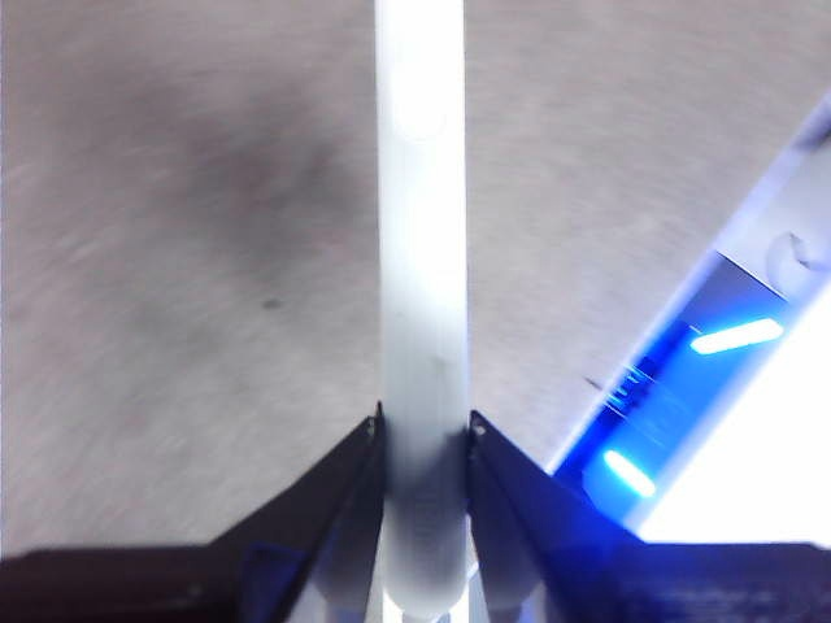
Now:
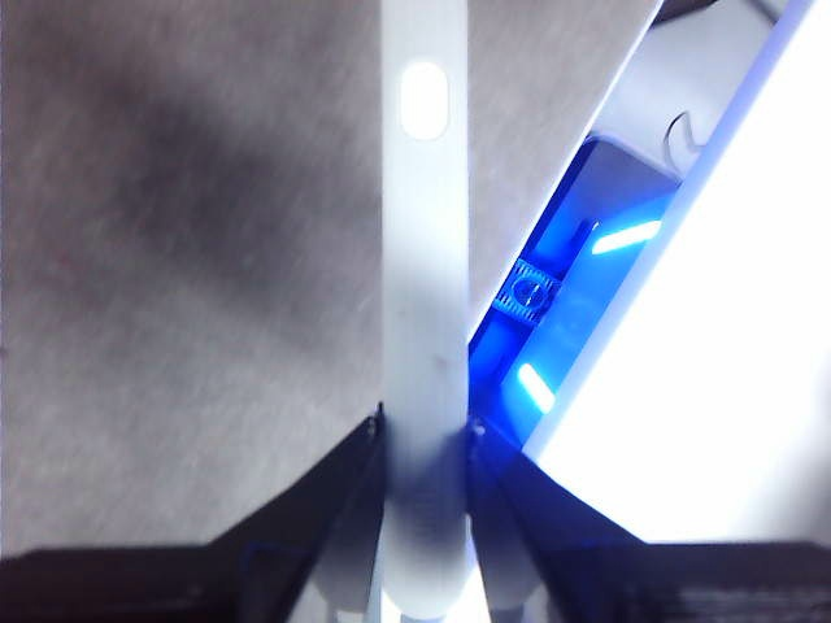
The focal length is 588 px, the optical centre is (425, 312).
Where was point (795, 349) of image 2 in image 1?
out of view
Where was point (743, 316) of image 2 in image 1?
out of view
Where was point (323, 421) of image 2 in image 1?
[510, 398]
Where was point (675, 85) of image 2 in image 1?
[782, 211]
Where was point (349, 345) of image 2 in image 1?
[541, 338]
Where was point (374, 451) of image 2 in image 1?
on the gripper
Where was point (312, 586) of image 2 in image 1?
on the gripper
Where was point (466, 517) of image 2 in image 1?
moved
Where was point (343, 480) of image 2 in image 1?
on the gripper
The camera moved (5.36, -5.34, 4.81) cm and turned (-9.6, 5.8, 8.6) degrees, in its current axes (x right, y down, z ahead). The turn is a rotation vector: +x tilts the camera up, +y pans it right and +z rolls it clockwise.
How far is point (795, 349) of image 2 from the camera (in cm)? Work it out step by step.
Same point in image 1: out of view, so can't triangulate
Estimated depth ≈ 24.1 cm
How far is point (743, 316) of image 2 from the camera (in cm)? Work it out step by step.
Same point in image 1: out of view, so can't triangulate
Estimated depth ≈ 23.8 cm
